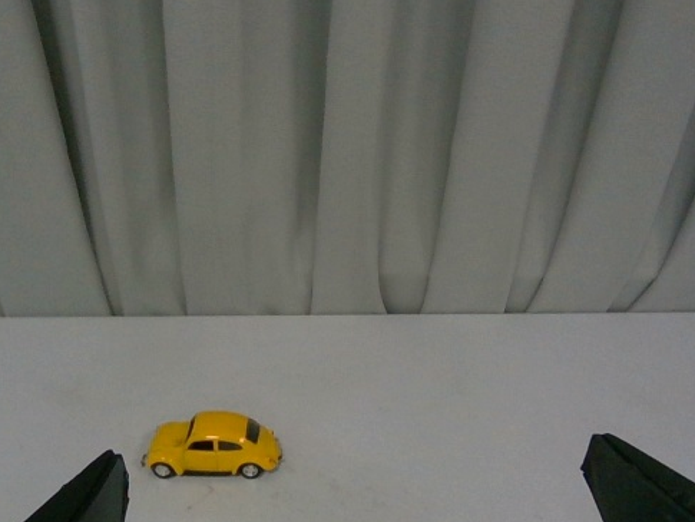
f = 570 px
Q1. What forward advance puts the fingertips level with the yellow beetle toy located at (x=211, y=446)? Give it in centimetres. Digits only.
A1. 23.6

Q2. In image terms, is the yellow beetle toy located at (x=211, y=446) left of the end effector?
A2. Yes.

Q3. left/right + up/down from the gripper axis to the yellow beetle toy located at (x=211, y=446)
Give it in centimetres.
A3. left: 6.2, then down: 21.0

